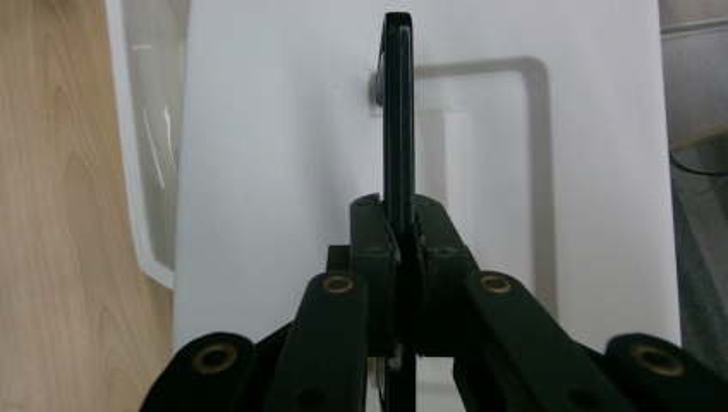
(1) Depth check: which is nearer the camera, the spot at <682, 194> or the spot at <404, 236>?
Solution: The spot at <404, 236>, it seems.
(2) what depth is the spot at <699, 151> at
Give it in cm.
Solution: Looks like 133.5 cm.
(3) Determine the distance from the spot at <54, 385> to the spot at <404, 236>. Give it in cm.
Solution: Best guess: 31.4 cm.
(4) Which is closer to the camera if you compare the spot at <706, 340> and the spot at <54, 385>?
Solution: I'd say the spot at <54, 385>.
(5) Out of the spot at <673, 38> and the spot at <74, 163>, which one is the farther away?
Solution: The spot at <673, 38>, by depth.
(6) How far is the spot at <74, 163> to the spot at <673, 38>? Give it in cm.
Solution: I get 193.0 cm.
